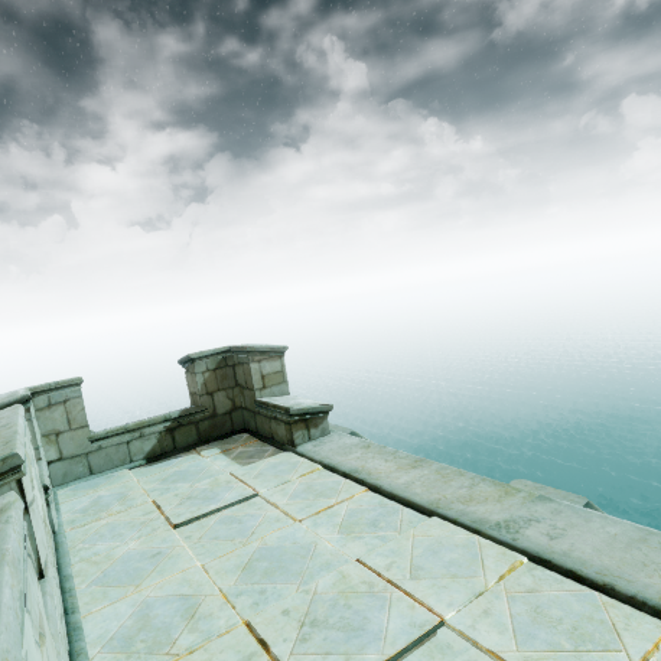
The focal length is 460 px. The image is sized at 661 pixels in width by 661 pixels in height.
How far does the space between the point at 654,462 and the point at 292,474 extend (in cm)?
8126

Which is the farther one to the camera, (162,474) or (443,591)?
(162,474)

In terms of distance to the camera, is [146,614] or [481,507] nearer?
[146,614]

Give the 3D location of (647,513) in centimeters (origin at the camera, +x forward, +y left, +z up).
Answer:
(4760, -3239, -1902)

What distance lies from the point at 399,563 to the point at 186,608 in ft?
4.98

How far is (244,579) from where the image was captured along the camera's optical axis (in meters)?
3.39

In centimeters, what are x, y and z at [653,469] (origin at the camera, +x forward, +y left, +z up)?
(6631, -4580, -2025)

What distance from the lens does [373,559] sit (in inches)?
134

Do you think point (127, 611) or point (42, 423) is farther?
point (42, 423)

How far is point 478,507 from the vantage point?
386 cm

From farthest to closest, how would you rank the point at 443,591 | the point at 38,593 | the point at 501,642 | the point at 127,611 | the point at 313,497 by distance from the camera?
the point at 313,497 > the point at 127,611 > the point at 443,591 > the point at 501,642 > the point at 38,593

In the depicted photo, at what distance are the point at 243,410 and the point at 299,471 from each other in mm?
2247

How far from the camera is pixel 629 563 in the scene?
292 centimetres

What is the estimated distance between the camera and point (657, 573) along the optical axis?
110 inches

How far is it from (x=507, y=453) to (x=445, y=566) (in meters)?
81.3

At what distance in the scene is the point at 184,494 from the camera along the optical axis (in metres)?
5.09

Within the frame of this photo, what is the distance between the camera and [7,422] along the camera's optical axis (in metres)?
3.57

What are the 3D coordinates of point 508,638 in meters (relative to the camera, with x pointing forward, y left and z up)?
(2.52, -0.98, -1.71)

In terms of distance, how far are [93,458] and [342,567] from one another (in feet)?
14.1

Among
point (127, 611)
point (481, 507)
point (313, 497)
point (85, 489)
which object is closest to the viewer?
point (127, 611)

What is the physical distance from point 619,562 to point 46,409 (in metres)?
6.21

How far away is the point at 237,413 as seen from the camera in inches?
286

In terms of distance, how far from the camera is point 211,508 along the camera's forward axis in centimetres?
463
